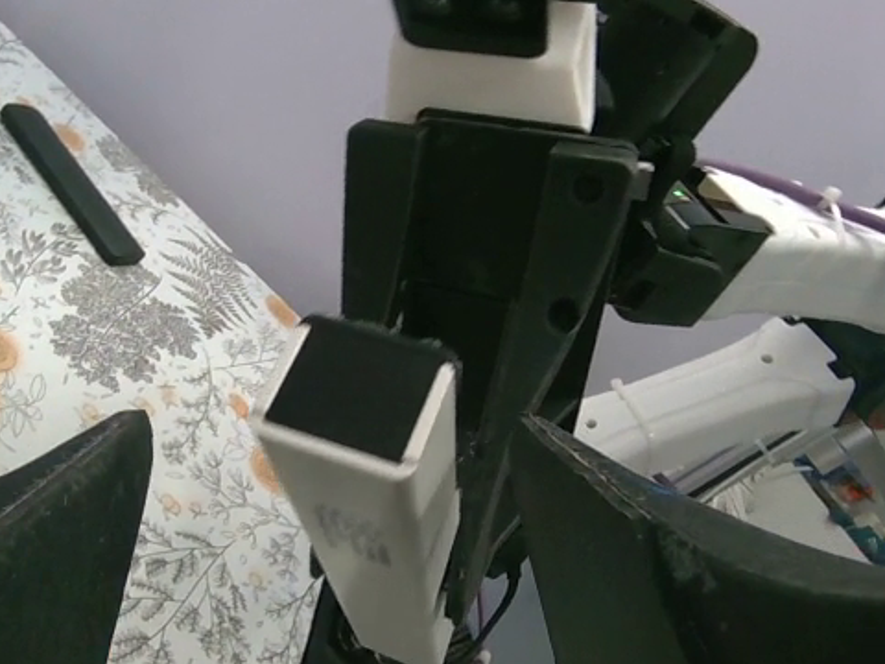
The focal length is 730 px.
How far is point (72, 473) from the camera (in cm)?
10.7
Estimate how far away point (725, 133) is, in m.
0.628
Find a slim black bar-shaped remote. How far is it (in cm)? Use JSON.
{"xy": [43, 146], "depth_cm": 54.4}
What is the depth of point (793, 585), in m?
0.061
